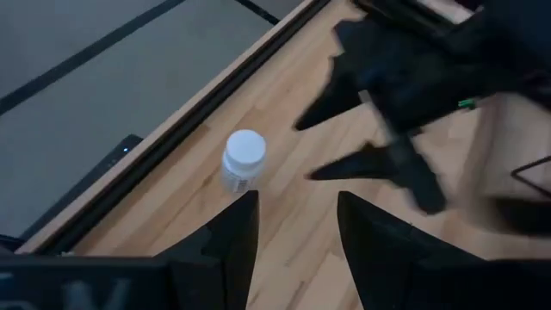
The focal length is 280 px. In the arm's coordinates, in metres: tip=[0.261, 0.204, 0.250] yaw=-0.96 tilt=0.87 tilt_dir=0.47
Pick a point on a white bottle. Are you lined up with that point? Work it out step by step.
White bottle: pixel (244, 156)
Spot straight below the gripper: (252, 279)
Error right in the image: about -0.021 m
Error up in the image: about 0.113 m
Image right, in the arm's axes = (cos(yaw), sin(yaw)) = (cos(-0.96), sin(-0.96)) = (0.574, -0.819)
Image up, in the arm's axes = (-sin(yaw), cos(yaw)) = (0.819, 0.574)
Move = error right * image right + error up * image up = -0.021 * (0.574, -0.819) + 0.113 * (0.819, 0.574) = (0.080, 0.082) m
Goal = tip + move = (0.261, 0.204) + (0.080, 0.082) = (0.341, 0.286) m
Distance to move = sqrt(0.080^2 + 0.082^2) = 0.115 m
Lined up (within 0.02 m)? 0.115 >= 0.02, so no
